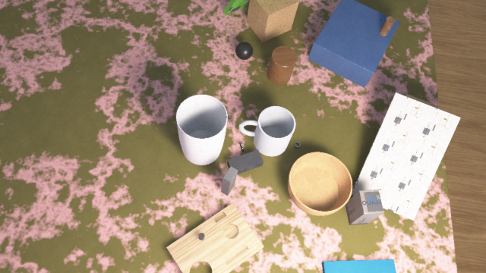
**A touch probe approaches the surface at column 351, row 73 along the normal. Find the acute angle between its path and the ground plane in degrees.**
0 degrees.

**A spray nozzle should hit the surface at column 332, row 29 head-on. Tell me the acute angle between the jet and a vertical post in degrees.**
0 degrees.

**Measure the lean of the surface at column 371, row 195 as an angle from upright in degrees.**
90 degrees.

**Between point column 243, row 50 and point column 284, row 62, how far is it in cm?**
11.1 cm.

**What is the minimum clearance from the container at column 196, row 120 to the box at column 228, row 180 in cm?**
4.8 cm.

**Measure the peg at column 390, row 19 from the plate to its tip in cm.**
4.6 cm.

